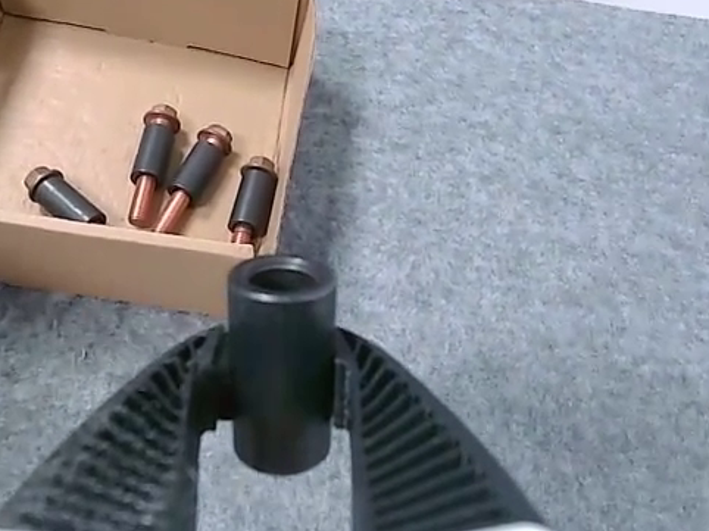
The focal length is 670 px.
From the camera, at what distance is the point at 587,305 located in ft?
1.186

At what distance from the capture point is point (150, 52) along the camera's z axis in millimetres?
400

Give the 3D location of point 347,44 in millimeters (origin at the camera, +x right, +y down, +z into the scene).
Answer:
(-4, -142, 426)

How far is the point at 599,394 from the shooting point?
1.116 feet

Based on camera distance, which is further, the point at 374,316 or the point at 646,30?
the point at 646,30

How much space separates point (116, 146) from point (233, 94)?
2.99 inches

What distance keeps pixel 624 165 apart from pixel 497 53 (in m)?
0.107

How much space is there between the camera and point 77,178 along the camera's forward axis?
1.157 feet

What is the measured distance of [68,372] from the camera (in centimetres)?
30.5

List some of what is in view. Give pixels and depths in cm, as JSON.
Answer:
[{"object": "black sleeve", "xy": [280, 339], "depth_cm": 12.0}]

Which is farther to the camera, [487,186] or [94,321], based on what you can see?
[487,186]

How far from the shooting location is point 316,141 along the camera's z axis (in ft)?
1.274

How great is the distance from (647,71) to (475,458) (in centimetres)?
41.8

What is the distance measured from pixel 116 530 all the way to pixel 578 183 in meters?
0.362

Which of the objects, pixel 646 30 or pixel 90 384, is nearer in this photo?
pixel 90 384

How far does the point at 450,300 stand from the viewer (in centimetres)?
35.2

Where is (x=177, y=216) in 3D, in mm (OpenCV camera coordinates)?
(-92, -25, 342)

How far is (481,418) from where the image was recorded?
0.326 meters
